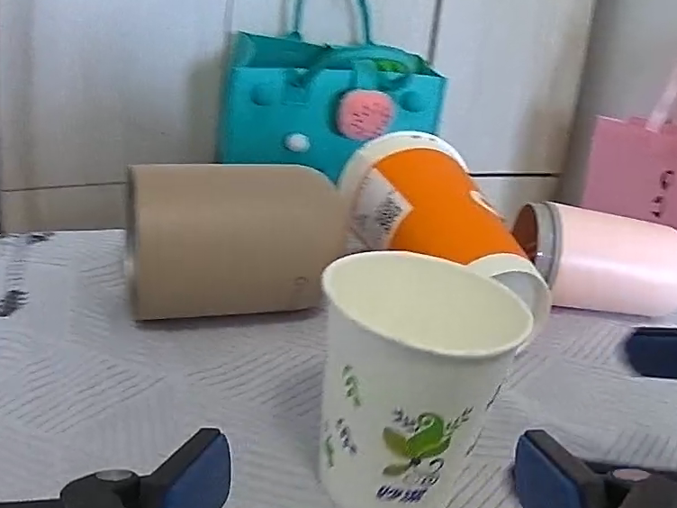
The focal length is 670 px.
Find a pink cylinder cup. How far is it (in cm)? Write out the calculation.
Pixel: (615, 257)
Edges: (592, 311), (612, 214)
Span in pixels = sqrt((612 - 592)**2 + (311 - 214)**2) = 99 px
True span ~ 6.1 cm
Distance = focal length * true span / span in pixels = 670 * 6.1 / 99 = 41.3 cm
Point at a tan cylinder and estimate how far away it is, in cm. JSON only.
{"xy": [223, 243], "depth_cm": 30.5}
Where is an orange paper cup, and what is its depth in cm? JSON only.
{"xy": [430, 212], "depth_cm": 34.9}
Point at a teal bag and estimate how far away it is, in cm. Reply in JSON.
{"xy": [327, 99], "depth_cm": 84.9}
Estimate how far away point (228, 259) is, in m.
0.308
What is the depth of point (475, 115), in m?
1.204
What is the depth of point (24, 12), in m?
0.816
